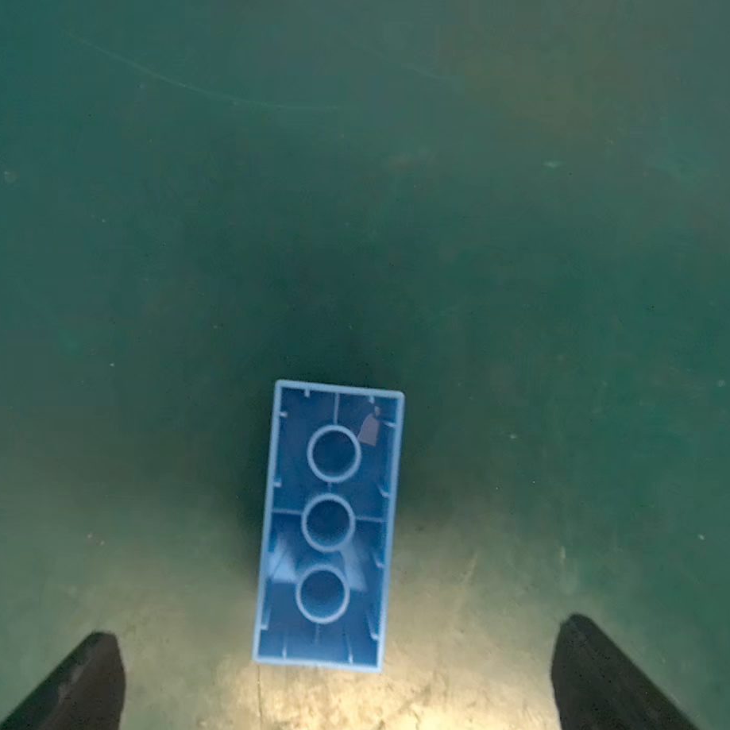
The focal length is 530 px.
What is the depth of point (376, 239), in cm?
15.9
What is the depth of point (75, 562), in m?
0.153
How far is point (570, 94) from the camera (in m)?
0.162
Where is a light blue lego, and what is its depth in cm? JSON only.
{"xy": [334, 434], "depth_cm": 13.6}
